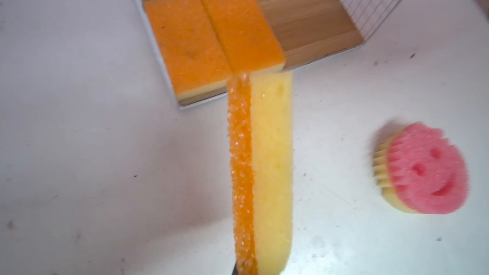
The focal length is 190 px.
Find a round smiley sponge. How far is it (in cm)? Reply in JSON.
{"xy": [419, 165], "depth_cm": 22.8}
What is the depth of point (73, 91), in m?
0.214
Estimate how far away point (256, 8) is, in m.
0.243
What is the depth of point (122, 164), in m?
0.205
